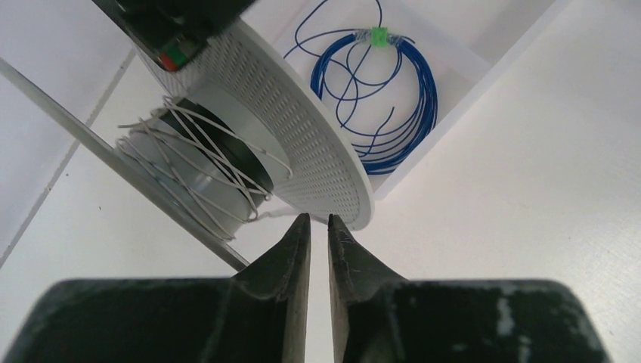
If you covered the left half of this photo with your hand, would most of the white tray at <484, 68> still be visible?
yes
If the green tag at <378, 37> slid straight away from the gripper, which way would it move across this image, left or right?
right
